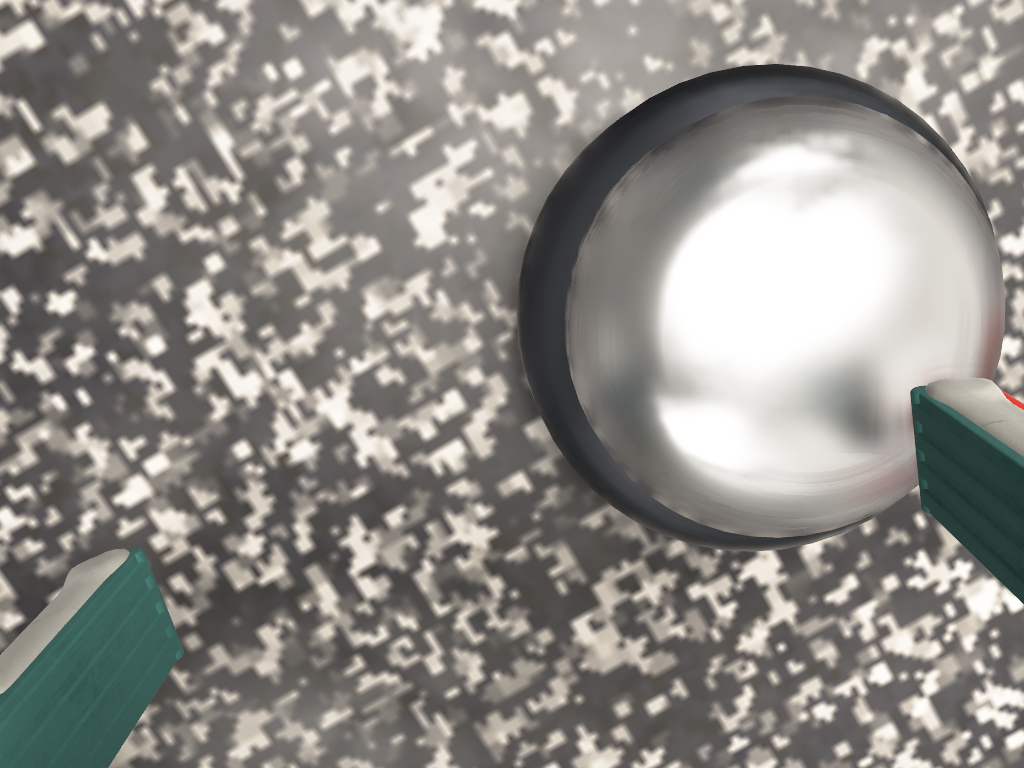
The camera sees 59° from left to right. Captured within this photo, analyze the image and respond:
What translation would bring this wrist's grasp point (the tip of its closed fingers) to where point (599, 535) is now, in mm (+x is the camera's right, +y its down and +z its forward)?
(19, 12, 58)

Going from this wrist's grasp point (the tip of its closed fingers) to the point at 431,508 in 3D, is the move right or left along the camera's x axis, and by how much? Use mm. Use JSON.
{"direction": "left", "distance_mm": 23}

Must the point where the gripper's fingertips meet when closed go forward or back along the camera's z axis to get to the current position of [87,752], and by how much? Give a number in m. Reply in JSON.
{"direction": "back", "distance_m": 0.027}

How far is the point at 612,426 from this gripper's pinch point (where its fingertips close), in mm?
28

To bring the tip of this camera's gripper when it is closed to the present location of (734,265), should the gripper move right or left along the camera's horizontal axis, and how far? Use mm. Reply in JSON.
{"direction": "right", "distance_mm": 39}

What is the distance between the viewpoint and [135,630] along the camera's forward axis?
0.162m

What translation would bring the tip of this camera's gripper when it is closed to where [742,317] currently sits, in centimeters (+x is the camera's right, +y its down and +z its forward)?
(4.1, -3.9, 0.0)

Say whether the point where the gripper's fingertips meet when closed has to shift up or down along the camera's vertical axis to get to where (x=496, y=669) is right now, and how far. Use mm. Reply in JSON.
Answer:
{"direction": "down", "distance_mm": 47}

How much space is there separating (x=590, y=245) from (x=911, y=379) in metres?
0.067

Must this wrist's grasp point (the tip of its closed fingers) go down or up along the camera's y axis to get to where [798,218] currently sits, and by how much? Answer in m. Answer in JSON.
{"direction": "up", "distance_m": 0.057}

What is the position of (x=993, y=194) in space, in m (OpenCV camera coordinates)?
(0.117, -0.046, 0.219)

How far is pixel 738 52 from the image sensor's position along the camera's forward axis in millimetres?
211

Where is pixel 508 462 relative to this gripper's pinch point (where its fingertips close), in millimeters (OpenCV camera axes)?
(-4, -7, 54)

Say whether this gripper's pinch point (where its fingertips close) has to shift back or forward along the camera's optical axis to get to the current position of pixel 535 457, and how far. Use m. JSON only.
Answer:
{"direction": "forward", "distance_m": 0.054}

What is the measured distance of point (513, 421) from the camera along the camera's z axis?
22.2 centimetres

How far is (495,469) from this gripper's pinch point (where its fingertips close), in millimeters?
54

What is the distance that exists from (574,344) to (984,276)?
80 millimetres

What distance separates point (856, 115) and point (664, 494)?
8.4 cm

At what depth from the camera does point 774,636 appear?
0.235 m

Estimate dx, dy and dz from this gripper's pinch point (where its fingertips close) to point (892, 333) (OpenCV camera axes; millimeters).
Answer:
(70, -36, 2)
